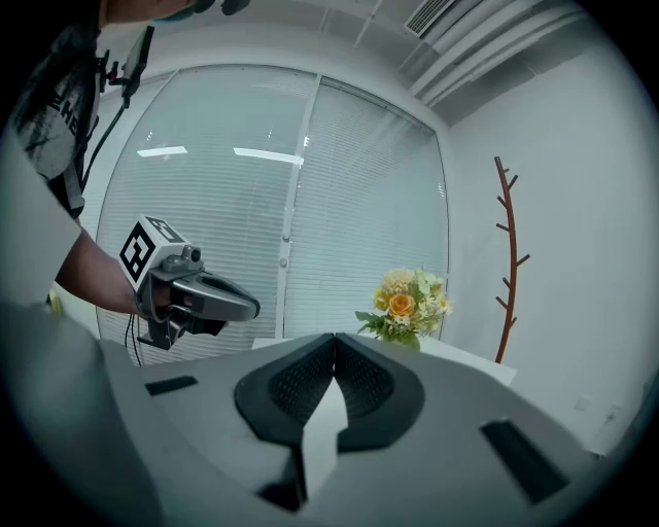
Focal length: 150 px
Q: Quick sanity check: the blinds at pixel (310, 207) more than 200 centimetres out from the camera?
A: No
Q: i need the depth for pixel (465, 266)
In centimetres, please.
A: 102.6 centimetres
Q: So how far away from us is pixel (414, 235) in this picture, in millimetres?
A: 939 millimetres
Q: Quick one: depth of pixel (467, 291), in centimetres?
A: 98.4 centimetres
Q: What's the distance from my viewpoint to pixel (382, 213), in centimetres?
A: 85.9 centimetres
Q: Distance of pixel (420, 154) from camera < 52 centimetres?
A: No
